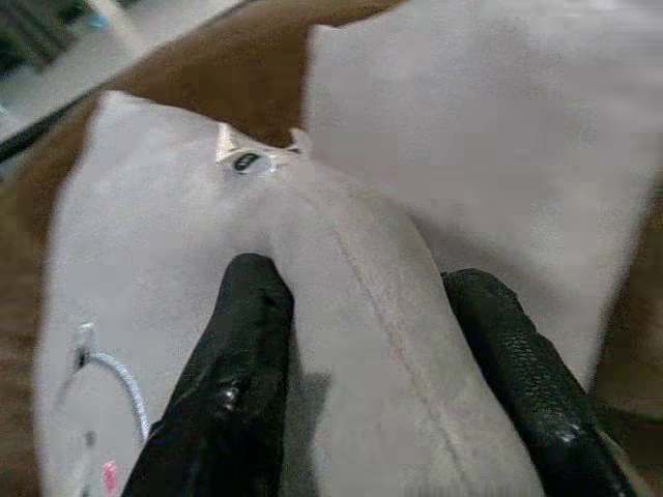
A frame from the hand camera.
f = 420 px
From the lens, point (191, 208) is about 5 inches away.
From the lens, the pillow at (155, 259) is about 5 inches away.
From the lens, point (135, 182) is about 6 inches away.
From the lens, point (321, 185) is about 4 inches away.
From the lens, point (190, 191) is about 5 inches away.
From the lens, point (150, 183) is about 5 inches away.
